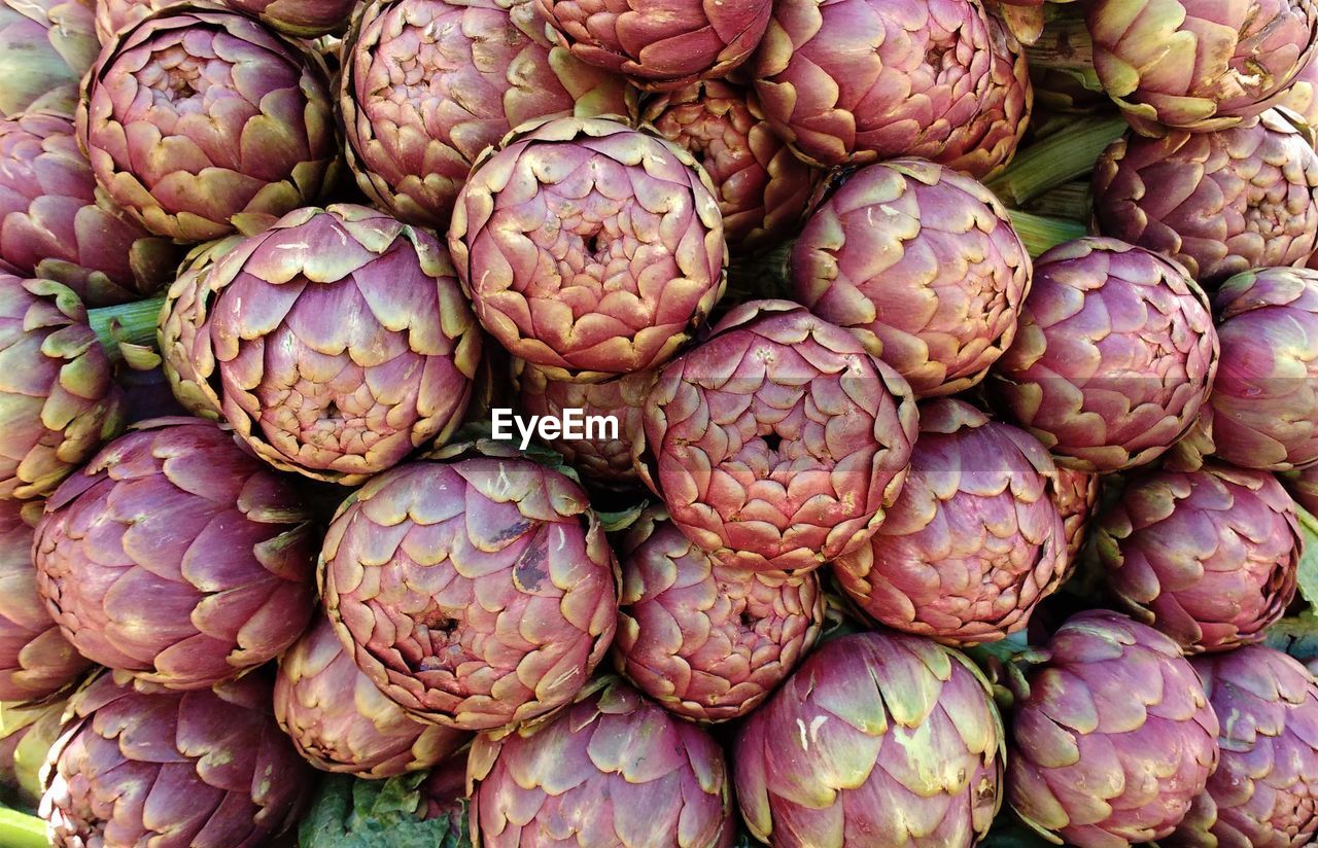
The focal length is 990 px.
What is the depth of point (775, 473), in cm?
27.6
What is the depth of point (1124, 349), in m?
0.319
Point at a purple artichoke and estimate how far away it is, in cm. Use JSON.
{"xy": [321, 354], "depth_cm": 27.5}
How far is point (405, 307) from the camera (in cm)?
28.5
